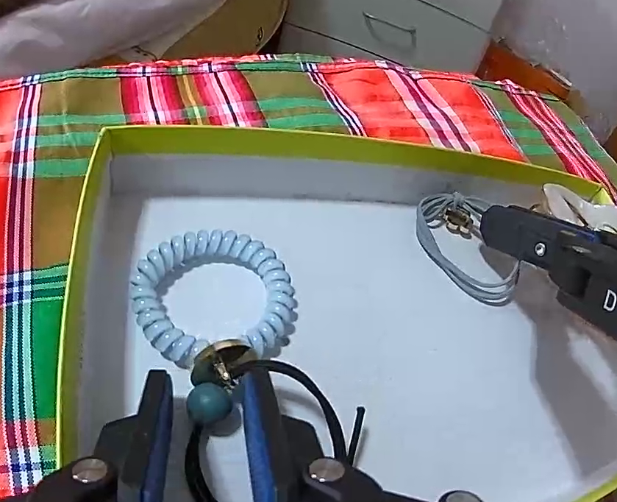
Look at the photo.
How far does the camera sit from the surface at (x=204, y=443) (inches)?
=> 4.8 inches.
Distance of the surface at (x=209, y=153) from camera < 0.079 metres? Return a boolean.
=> False
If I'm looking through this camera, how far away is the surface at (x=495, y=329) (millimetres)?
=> 182 millimetres.
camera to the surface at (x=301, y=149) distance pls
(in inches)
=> 6.9 inches.
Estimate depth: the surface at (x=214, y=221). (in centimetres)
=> 17.1 centimetres.
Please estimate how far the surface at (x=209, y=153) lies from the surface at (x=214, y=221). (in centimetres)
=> 2.6 centimetres.
